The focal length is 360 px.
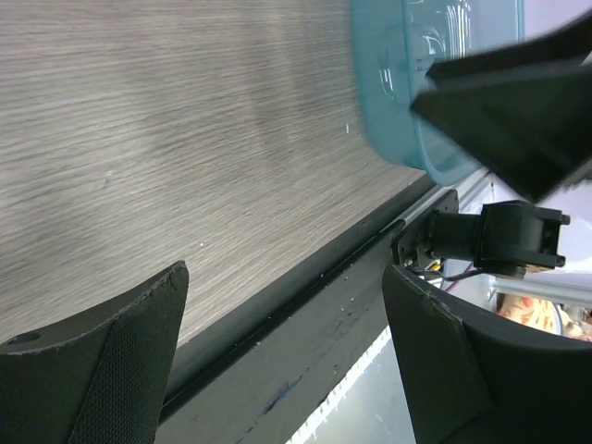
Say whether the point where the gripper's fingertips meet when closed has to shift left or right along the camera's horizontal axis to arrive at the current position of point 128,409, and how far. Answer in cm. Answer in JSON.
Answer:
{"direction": "left", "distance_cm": 3.9}

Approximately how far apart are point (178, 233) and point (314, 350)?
0.182 metres

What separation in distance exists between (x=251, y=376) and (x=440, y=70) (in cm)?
27.0

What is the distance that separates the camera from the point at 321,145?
33.1cm

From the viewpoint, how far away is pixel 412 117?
0.300m

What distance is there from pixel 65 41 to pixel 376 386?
1.455 feet

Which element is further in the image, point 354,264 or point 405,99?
point 354,264

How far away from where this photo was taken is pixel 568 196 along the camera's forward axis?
70.4 centimetres

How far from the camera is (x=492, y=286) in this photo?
2.560 ft

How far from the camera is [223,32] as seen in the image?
0.808 feet

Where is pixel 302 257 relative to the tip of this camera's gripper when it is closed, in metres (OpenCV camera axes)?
(0.008, 0.012, 0.175)

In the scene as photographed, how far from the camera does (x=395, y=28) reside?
290 millimetres

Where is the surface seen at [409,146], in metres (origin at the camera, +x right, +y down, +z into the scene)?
(0.099, -0.068, 0.320)

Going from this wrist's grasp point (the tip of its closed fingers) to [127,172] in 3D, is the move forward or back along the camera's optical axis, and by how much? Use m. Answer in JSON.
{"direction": "forward", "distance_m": 0.058}

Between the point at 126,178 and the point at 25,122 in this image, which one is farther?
the point at 126,178

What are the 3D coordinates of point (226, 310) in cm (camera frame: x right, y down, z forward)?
(-5.2, 6.3, 26.6)

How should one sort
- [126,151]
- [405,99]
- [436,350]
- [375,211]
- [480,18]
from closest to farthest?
[436,350], [126,151], [405,99], [375,211], [480,18]

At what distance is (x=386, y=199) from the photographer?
0.426m

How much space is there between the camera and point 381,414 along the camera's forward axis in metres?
0.453

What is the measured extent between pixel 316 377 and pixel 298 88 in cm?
26.7

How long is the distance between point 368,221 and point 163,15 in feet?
0.917

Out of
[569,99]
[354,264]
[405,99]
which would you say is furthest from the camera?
[354,264]

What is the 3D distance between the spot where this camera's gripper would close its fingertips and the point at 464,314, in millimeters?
75

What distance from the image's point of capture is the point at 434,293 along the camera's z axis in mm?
105

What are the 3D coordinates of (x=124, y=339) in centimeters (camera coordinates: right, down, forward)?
(-4.2, 2.8, 8.7)

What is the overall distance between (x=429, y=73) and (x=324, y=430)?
0.342 metres
